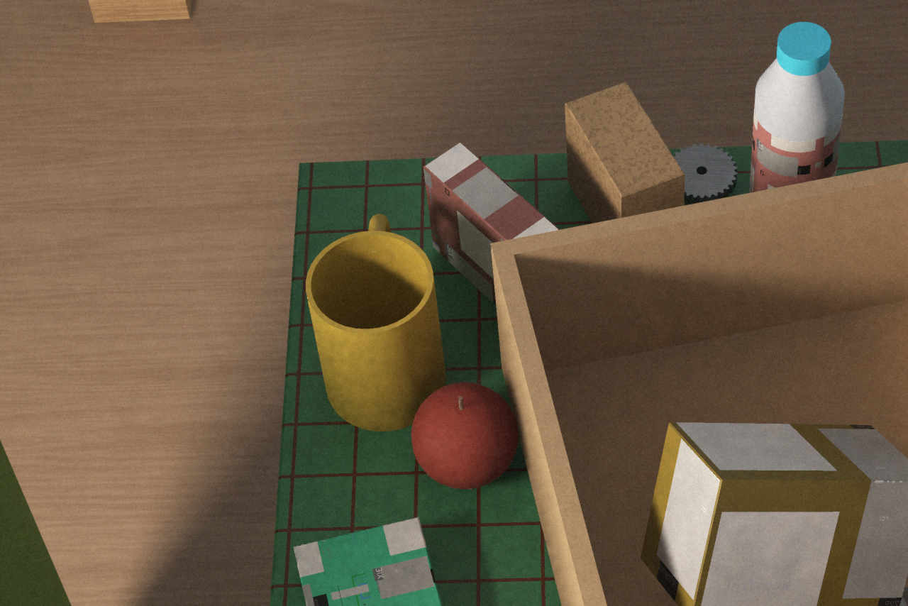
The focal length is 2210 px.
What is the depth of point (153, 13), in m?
2.521
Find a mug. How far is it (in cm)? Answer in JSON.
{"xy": [374, 296], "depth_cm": 129.7}
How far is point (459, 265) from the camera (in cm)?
134.7
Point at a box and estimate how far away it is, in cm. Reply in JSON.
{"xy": [618, 157], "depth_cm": 130.0}
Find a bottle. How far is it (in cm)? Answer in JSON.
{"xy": [796, 112], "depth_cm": 127.1}
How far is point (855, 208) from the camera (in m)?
1.233
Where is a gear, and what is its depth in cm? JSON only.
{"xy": [706, 172], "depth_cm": 137.6}
